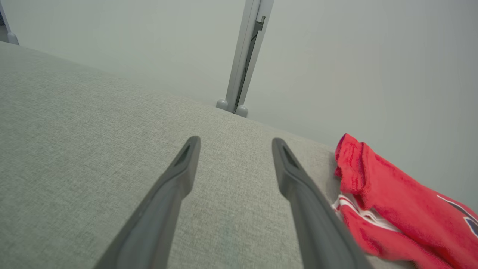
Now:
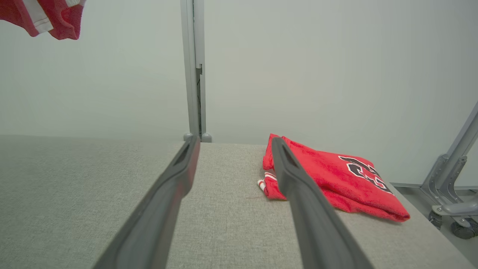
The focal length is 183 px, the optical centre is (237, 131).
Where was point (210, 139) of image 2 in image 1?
[245, 114]
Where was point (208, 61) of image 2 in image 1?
[275, 15]
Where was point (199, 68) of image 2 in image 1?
[260, 23]
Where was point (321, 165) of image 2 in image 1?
[426, 208]
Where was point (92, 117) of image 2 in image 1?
[124, 53]
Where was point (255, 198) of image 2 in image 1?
hidden
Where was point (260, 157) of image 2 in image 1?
[323, 163]
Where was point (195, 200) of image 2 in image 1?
[229, 212]
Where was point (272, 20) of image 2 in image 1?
out of view
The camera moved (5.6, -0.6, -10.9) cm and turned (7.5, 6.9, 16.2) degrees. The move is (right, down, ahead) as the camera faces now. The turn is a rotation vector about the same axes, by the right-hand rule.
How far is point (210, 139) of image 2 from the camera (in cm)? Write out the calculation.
Same point in image 1: (245, 114)
Lens distortion: small
Without the rotation = (245, 114) rotated by (-7.5, -6.9, -16.2) degrees = (222, 139)
Parallax in x = 222 - 210 = 12 px
Pixels from centre = 222 - 237 = -15 px
Depth = (focal length × move right - pixels from centre × move ahead) / parallax = (183 × 5.6 - (-15) × (-10.9)) / 12 = (1024.8 - 163.5) / 12 = 861.3 / 12 = 71.8 cm
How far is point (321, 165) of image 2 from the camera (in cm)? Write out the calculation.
Same point in image 1: (426, 208)
Lens distortion: too large to triangulate
Depth ≈ 30.9 cm
